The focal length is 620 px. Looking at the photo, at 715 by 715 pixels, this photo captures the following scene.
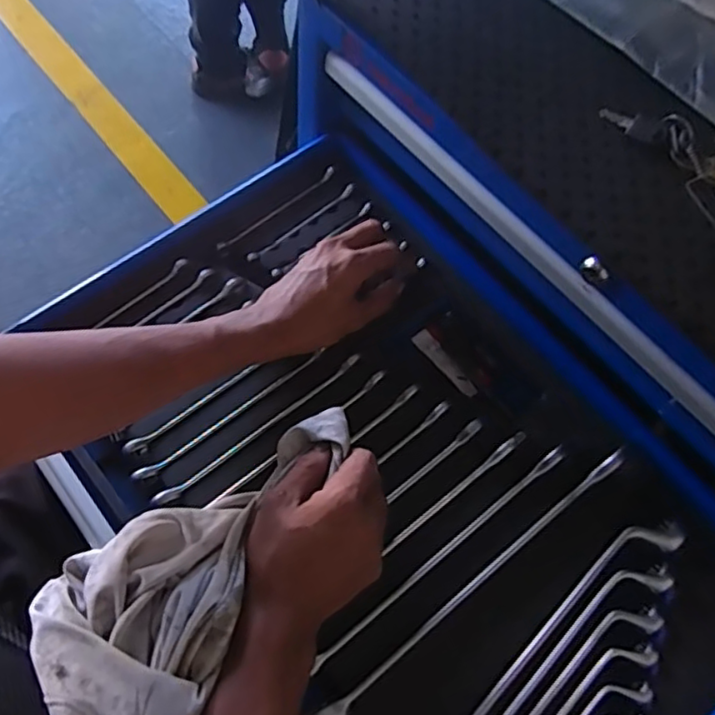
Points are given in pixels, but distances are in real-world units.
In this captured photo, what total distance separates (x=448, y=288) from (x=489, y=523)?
0.225 meters

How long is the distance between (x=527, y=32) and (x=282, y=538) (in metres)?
0.433

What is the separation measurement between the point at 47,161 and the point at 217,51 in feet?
1.739

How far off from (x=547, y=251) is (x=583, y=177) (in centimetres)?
5.9

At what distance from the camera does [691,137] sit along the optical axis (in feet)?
1.529

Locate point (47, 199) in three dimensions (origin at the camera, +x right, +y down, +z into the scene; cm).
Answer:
(-79.4, -40.2, 154.8)

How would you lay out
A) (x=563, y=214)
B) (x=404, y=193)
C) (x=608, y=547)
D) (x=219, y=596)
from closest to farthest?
1. (x=219, y=596)
2. (x=563, y=214)
3. (x=608, y=547)
4. (x=404, y=193)

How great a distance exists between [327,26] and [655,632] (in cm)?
55.5

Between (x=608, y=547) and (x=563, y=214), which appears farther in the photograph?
(x=608, y=547)

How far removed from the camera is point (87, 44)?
187.1 centimetres

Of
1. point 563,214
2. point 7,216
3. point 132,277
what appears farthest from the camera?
point 7,216

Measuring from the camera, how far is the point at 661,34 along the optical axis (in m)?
0.501

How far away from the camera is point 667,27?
501 millimetres

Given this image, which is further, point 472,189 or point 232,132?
point 232,132

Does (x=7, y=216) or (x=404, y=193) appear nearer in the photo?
(x=404, y=193)

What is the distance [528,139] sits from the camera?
47.0 cm

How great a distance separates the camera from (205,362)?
450 mm

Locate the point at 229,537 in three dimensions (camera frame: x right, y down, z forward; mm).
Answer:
(-93, 130, 433)

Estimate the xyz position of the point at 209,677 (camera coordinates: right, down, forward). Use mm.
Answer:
(-95, 205, 378)

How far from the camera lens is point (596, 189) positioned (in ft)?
1.495

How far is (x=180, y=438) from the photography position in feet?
1.670

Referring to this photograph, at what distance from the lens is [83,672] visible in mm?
364

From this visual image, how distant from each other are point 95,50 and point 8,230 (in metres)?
0.710
